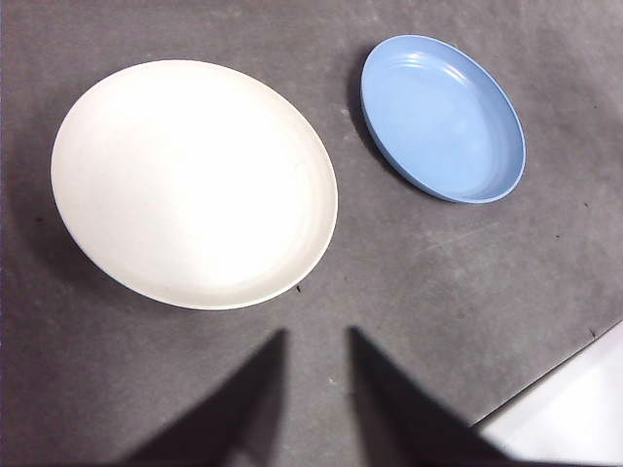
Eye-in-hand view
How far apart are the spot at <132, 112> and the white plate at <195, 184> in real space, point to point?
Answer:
2.8 inches
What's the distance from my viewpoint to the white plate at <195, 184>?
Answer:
13.4 inches
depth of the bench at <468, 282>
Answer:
16.3 inches
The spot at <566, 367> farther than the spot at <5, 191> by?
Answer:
5.2 inches
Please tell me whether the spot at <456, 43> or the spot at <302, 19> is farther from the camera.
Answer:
the spot at <456, 43>
